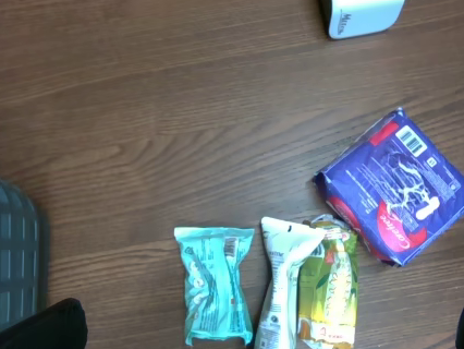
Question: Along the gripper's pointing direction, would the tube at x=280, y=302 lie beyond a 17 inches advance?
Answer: No

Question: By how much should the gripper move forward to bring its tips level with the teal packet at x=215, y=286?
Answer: 22.3 centimeters

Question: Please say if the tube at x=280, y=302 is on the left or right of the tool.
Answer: Right

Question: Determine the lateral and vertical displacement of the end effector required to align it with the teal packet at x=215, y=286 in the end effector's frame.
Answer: Left 5.3 centimeters and down 18.0 centimeters

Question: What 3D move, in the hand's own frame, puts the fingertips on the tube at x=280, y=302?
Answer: Right 1.5 centimeters, down 17.5 centimeters and forward 19.3 centimeters

